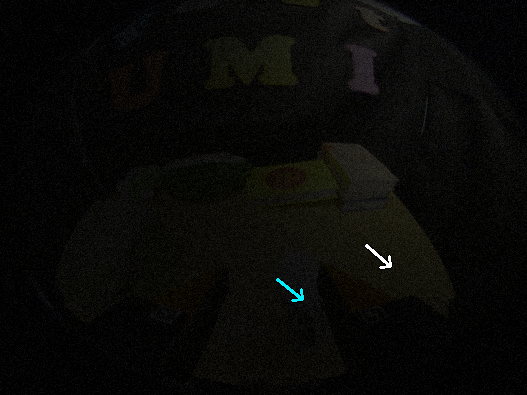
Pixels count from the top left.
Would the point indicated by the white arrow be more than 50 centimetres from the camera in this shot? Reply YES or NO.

NO

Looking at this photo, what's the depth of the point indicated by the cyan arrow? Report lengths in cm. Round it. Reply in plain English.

Approximately 24 centimetres.

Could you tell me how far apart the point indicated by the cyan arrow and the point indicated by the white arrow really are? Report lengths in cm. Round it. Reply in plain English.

My estimate is 25 centimetres.

